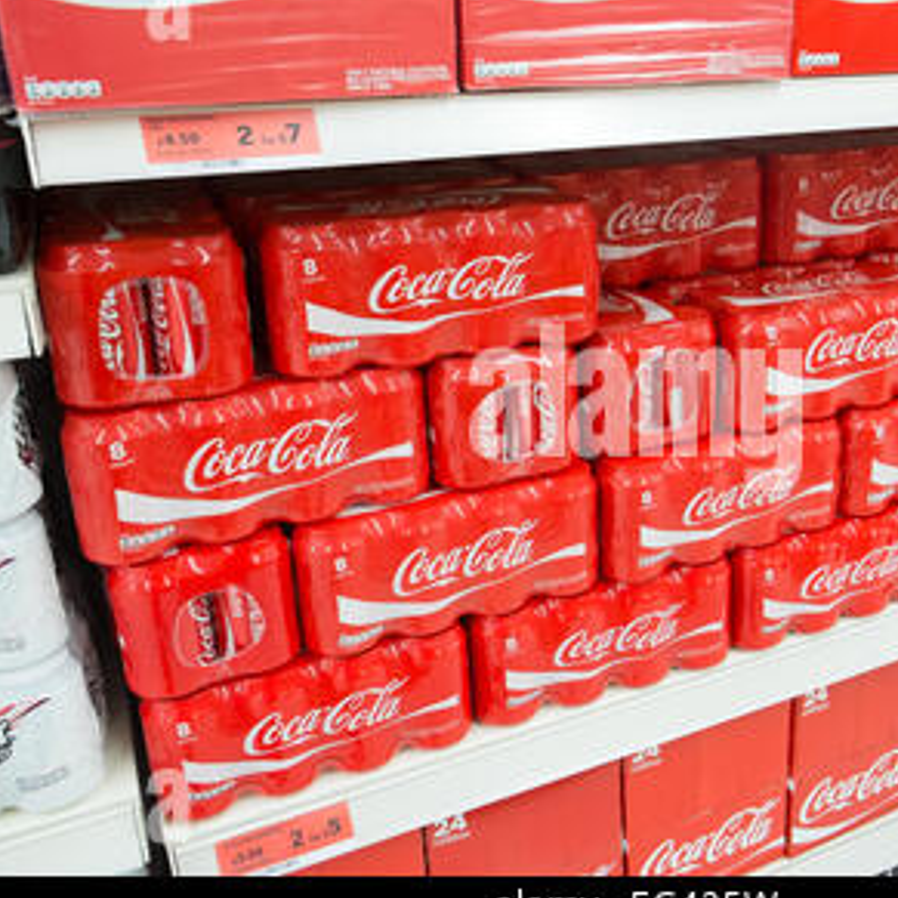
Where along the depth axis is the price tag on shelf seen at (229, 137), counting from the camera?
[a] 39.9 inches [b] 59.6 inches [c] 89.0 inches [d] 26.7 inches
[a] 39.9 inches
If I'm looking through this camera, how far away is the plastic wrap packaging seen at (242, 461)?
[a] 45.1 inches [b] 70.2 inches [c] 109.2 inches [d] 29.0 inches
[a] 45.1 inches
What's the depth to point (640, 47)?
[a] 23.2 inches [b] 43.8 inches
[b] 43.8 inches
